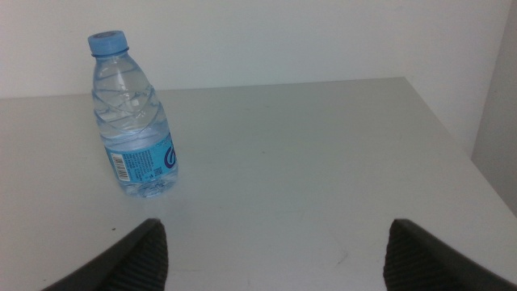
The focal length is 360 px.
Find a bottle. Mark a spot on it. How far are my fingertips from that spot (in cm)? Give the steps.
Where the fingertips would meet: pixel (275, 245), depth ≈ 11.9 cm
Bottle: pixel (130, 113), depth ≈ 33.9 cm
Ahead = object depth - fingertip depth = 33.9 - 11.9 = 22.0 cm
Right of the fingertips ≈ -12.1 cm
Down from the fingertips ≈ -6.3 cm
Total distance = √(ahead² + right² + down²) = √(22.0² + (-12.1)² + (-6.3)²) = 25.9 cm
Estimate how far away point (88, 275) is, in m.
0.082
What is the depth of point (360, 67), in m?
0.620
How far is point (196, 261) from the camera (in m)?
0.305
